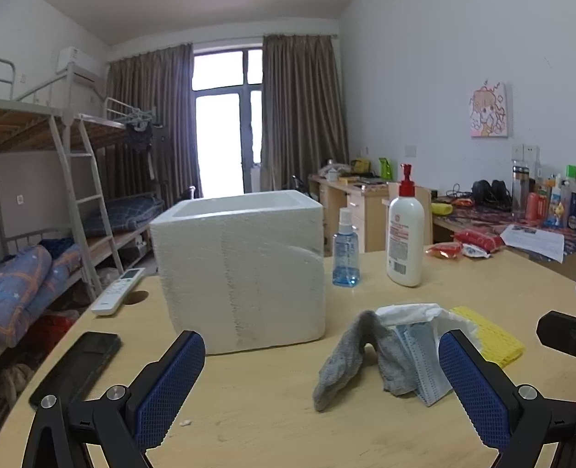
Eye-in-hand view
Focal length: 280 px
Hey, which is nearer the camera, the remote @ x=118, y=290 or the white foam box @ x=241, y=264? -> the white foam box
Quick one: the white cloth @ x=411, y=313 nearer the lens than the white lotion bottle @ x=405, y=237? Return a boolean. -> true
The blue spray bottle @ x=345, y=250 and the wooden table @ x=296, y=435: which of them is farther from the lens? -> the blue spray bottle
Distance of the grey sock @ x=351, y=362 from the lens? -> 22.5 centimeters
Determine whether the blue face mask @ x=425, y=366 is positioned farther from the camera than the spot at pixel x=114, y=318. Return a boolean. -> false
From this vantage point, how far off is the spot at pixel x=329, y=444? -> 17.4 centimeters
